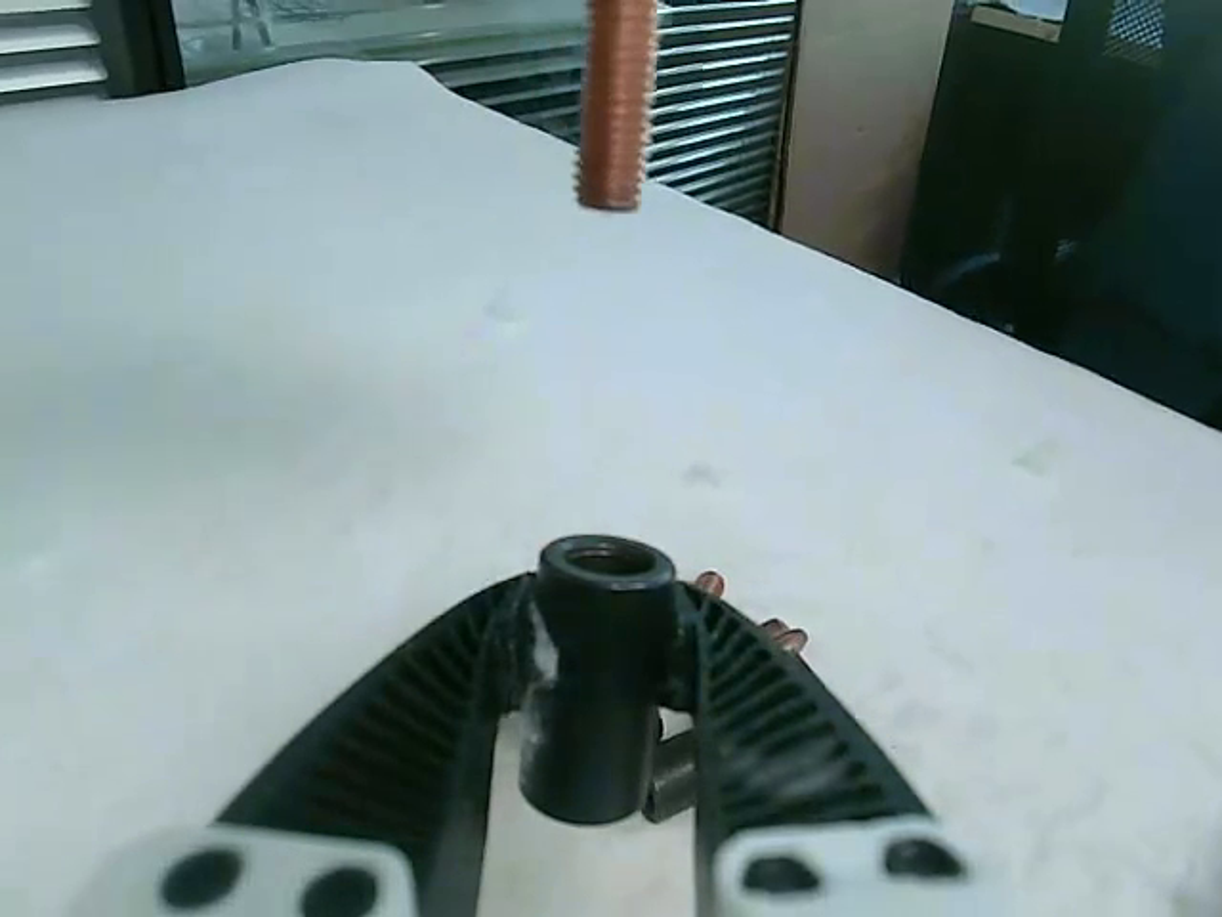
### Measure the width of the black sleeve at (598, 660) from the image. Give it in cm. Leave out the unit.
2.0

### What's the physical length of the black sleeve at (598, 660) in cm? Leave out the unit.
4.3

